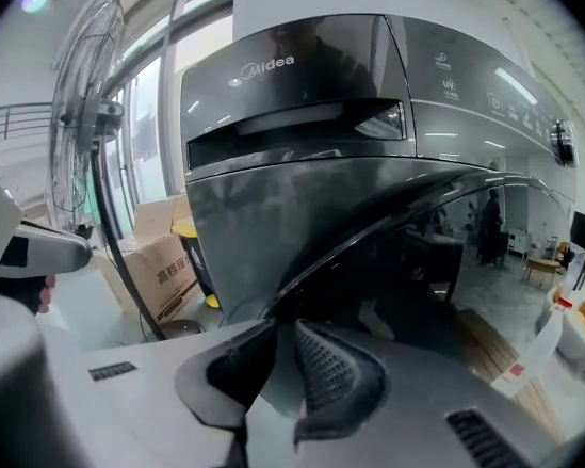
Operator: Give me the depth of point (252,218).
Robot: 5.5 inches
Operator: Give me the depth of point (271,275).
Robot: 6.2 inches
Operator: Give me the depth of point (330,139).
Robot: 4.0 inches
Operator: Give me the depth of point (225,172).
Robot: 5.1 inches
Operator: Give me the depth of point (285,218).
Robot: 5.1 inches
Operator: Give me the depth of point (206,128).
Robot: 4.7 inches
Operator: Give the depth of point (308,247) relative to the camera.
Robot: 5.3 inches
